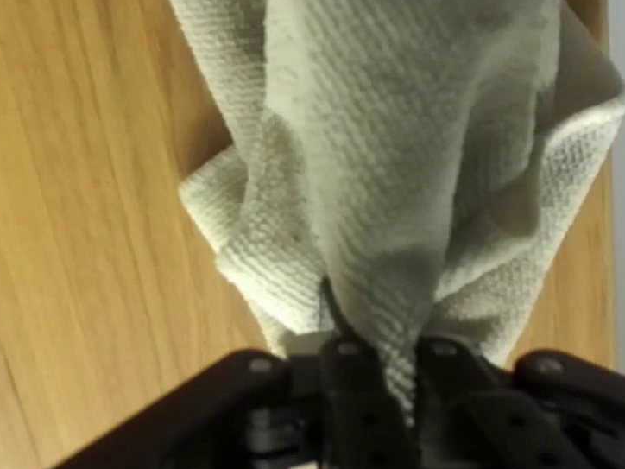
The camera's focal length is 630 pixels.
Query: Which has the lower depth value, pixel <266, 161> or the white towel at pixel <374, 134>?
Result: white towel at pixel <374, 134>
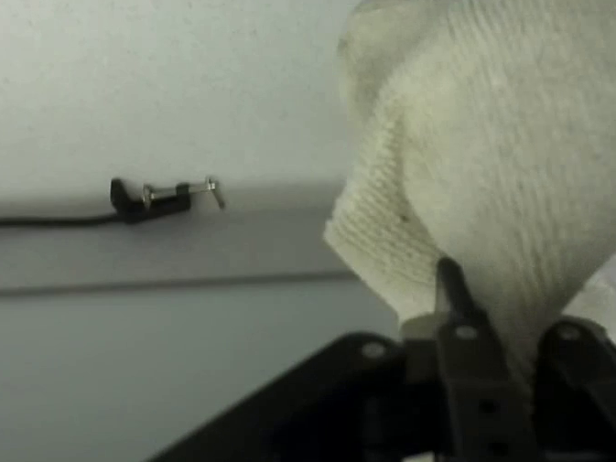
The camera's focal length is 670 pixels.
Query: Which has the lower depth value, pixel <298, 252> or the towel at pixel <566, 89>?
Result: towel at pixel <566, 89>
